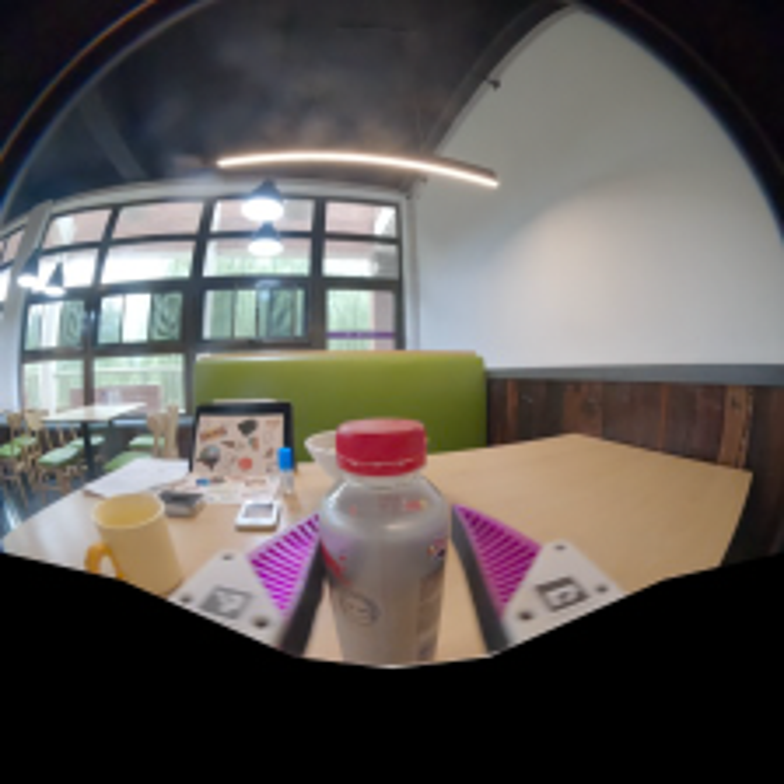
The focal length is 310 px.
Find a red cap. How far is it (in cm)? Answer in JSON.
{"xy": [383, 446], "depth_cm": 11.8}
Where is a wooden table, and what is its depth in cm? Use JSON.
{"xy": [631, 502], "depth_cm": 34.7}
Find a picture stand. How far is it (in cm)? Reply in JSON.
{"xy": [239, 442], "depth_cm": 60.8}
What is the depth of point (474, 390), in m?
1.427
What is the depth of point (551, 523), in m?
0.349
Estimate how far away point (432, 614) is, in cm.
12.1
